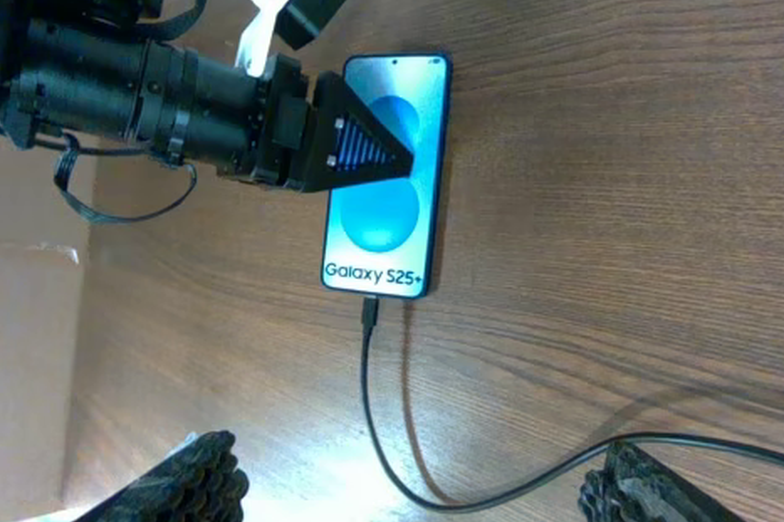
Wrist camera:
Suppose you drive the end effector forward by 20 in. Would you still come up short of the phone at 383,212?
No
Right or left: which way to slide the gripper toward the phone at 383,212?
Left
